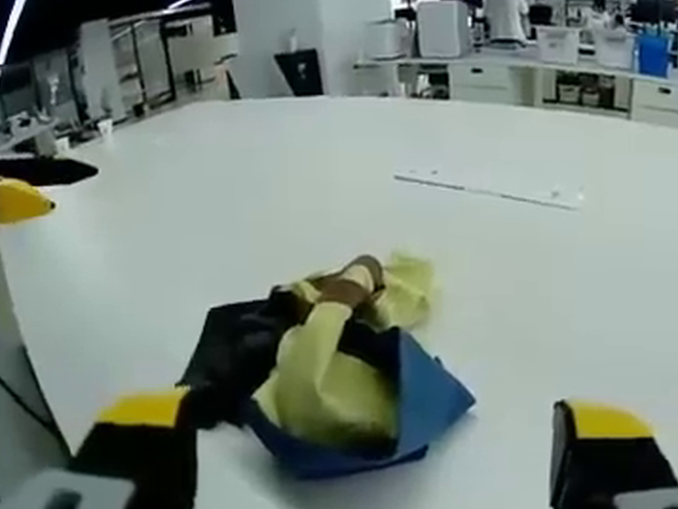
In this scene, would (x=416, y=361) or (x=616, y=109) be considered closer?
(x=416, y=361)

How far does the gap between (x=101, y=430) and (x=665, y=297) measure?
43.1 cm

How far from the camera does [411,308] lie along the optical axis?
0.328 m

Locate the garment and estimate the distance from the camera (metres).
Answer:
(335,373), 0.230 metres

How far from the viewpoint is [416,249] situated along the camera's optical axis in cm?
44.2

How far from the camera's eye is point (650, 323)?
27.4 centimetres

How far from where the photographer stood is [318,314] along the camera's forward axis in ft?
0.782

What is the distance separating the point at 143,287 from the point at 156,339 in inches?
4.31

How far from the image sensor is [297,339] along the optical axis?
0.784 feet

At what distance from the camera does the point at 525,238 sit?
428 mm

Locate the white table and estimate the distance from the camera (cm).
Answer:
(648, 282), 31.9 cm

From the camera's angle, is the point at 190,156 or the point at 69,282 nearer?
the point at 69,282

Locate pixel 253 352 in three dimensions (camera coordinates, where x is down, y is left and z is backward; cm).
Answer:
(7.0, 6.1, -27.4)

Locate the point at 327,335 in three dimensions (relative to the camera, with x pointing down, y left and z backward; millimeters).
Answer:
(47, 7, -228)

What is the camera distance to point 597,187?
1.668 ft

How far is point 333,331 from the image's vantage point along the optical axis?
23.0 cm

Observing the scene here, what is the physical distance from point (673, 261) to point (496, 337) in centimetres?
24.9

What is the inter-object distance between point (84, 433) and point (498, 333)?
14.18 inches

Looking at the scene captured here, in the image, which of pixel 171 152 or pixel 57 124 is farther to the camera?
pixel 57 124
